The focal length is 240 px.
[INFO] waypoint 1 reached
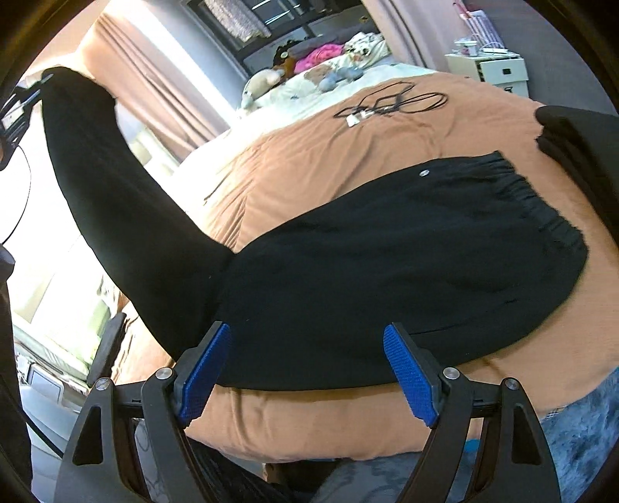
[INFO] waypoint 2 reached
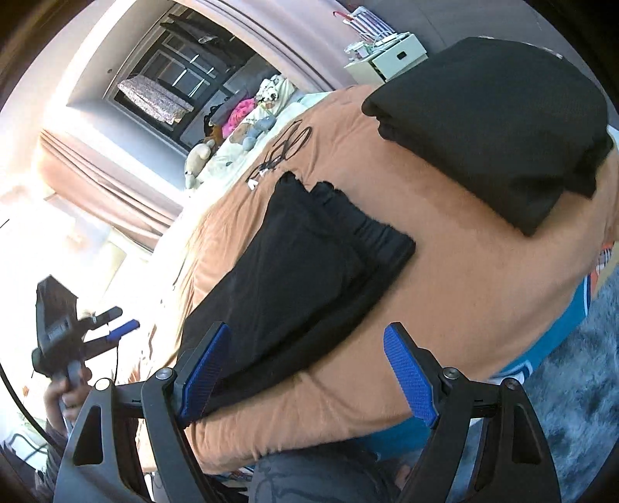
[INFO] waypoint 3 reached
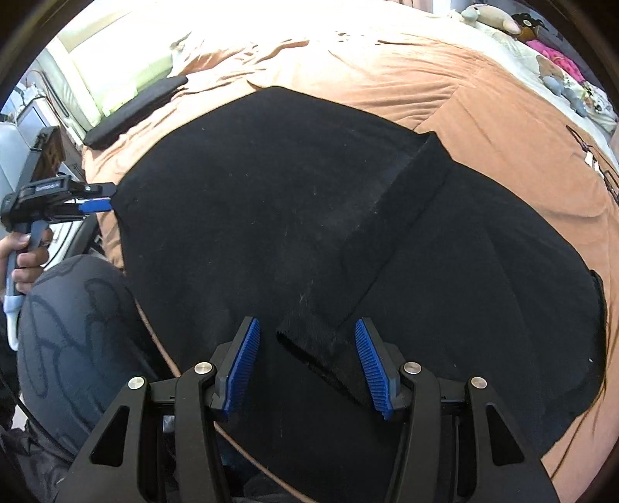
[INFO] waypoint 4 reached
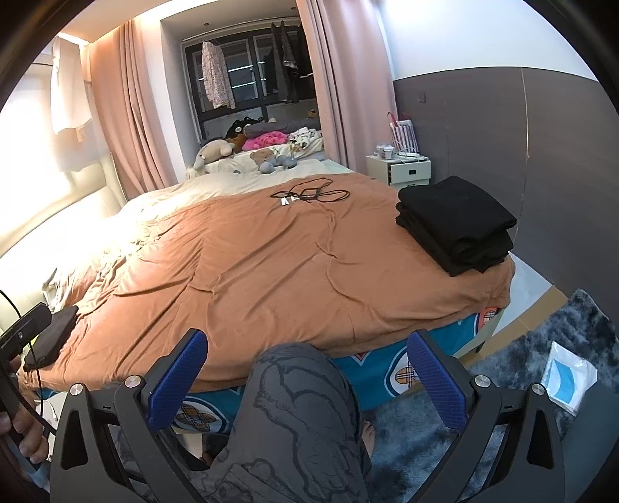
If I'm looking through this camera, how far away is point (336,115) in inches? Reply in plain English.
Estimated at 69.0 inches.

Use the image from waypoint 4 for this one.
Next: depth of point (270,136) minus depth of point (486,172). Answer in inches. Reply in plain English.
The gap is 32.0 inches.

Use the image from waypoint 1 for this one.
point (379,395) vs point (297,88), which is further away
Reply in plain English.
That's point (297,88).

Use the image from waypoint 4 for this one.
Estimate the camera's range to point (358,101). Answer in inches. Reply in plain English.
Depth: 67.7 inches.

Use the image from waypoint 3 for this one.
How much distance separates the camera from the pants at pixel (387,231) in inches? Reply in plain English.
Estimated at 5.1 inches.

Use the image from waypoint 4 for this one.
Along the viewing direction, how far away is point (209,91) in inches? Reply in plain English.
Somewhere near 67.4 inches.

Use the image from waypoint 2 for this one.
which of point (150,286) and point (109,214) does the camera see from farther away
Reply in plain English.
Point (109,214), by depth.

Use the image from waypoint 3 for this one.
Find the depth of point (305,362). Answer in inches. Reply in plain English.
Roughly 4.4 inches from the viewpoint.

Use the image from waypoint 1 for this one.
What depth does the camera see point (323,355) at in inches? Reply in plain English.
Looks like 9.1 inches.

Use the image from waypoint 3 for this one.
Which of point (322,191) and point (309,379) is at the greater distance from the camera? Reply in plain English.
Point (322,191).

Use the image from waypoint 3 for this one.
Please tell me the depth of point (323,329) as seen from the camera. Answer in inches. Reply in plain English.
It's 4.6 inches away.

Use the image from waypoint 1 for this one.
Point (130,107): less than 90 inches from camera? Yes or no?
Yes.

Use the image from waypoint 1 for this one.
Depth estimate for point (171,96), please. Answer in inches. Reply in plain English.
46.0 inches, roughly.

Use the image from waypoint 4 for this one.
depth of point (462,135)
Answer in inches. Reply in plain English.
Estimated at 50.7 inches.

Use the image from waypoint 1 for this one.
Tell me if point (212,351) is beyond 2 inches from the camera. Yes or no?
Yes.

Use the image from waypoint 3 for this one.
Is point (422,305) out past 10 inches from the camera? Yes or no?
No.

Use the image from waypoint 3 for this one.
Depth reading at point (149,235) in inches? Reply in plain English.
6.2 inches or so.

